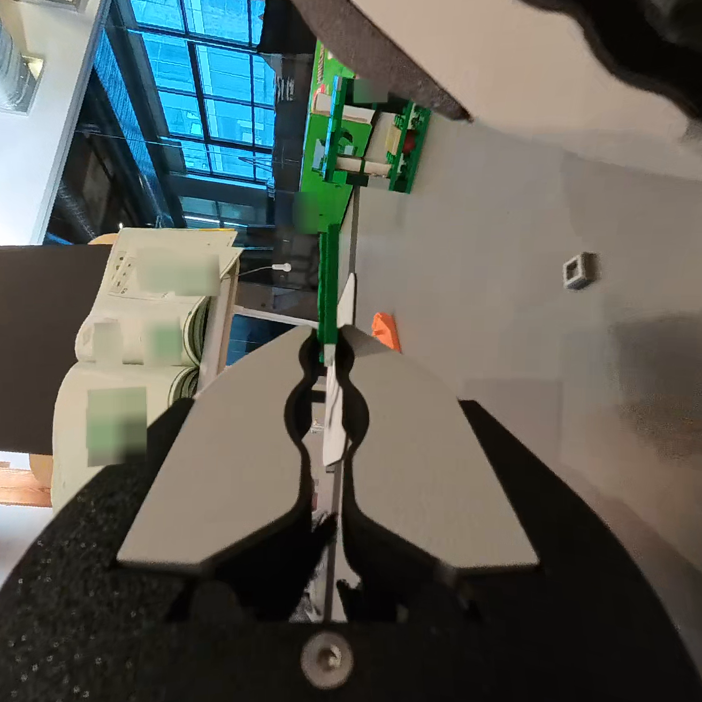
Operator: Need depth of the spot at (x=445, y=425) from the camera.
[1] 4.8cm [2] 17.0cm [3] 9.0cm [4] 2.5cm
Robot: [3] 9.0cm
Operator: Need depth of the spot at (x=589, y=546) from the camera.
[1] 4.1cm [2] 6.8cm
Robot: [2] 6.8cm
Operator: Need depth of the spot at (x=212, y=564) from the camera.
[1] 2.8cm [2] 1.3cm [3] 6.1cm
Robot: [3] 6.1cm
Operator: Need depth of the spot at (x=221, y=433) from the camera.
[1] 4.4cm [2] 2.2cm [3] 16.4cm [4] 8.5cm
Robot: [4] 8.5cm
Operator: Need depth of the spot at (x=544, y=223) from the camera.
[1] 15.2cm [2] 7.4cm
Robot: [1] 15.2cm
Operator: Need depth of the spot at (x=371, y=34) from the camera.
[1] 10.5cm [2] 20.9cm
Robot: [1] 10.5cm
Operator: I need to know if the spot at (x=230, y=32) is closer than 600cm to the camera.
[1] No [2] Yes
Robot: [2] Yes
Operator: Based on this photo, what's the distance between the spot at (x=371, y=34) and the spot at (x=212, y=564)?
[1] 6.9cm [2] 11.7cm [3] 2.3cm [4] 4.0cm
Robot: [2] 11.7cm
